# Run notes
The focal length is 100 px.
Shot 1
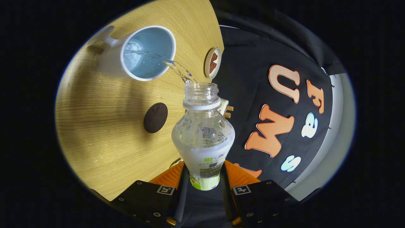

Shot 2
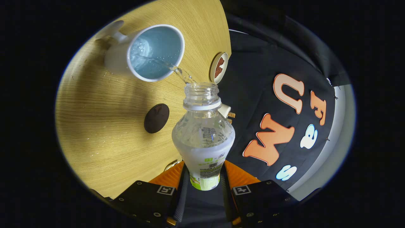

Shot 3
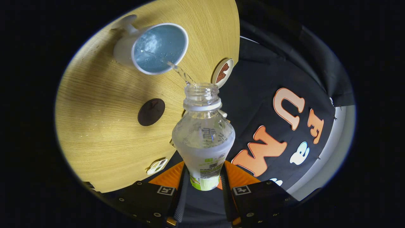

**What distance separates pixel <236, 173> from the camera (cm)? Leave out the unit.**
9.9

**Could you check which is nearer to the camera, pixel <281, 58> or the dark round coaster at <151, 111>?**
dark round coaster at <151, 111>

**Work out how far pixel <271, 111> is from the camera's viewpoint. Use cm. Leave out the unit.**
61.6

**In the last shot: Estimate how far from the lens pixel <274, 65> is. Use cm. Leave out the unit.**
64.5

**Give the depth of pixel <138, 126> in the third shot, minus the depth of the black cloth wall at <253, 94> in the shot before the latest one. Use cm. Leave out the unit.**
-33.9

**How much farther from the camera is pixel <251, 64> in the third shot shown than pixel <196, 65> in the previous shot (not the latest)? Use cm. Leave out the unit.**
33.6

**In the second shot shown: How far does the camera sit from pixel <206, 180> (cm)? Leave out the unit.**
11.8

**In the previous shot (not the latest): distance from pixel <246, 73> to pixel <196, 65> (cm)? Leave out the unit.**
46.3

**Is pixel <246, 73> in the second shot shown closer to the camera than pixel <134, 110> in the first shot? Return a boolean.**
False

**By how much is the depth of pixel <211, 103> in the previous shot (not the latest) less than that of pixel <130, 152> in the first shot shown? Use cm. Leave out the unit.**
16.4

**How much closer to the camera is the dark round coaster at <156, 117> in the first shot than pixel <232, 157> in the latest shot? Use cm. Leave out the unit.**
31.5

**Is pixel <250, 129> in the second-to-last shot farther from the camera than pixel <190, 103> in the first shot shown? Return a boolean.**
True

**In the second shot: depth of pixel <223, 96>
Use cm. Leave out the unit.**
67.7

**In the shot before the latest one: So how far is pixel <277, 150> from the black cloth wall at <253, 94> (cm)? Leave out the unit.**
48.2

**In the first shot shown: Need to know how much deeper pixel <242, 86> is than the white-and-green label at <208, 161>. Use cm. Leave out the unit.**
55.3

